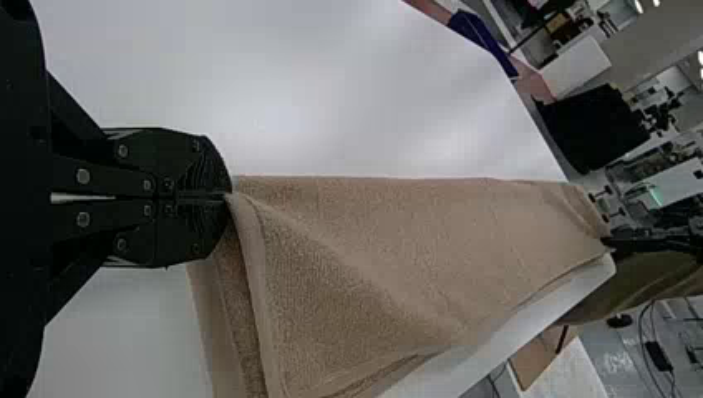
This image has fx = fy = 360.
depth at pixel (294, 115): 326 mm
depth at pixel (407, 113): 469 mm
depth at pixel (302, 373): 213 mm
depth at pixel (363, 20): 519 mm
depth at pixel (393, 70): 505 mm
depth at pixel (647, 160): 5551 mm
